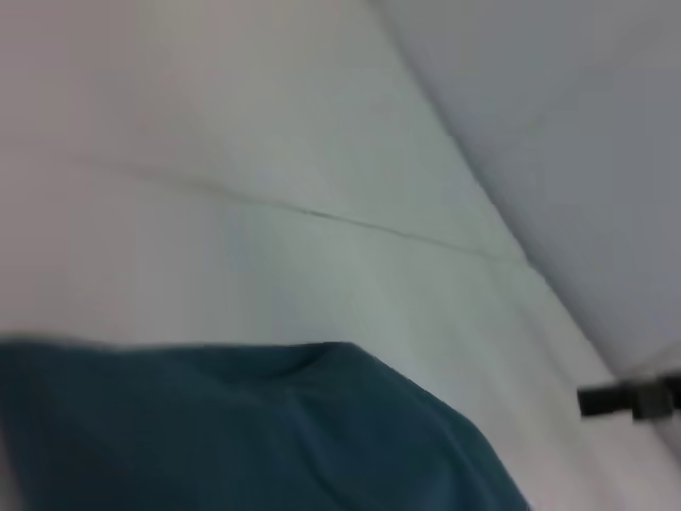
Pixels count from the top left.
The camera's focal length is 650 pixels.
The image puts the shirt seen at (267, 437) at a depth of 0.301 m.
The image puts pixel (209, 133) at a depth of 0.494 m.
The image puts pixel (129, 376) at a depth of 0.264 m.
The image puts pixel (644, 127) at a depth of 0.870 m.
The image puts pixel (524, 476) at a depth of 0.513 m.
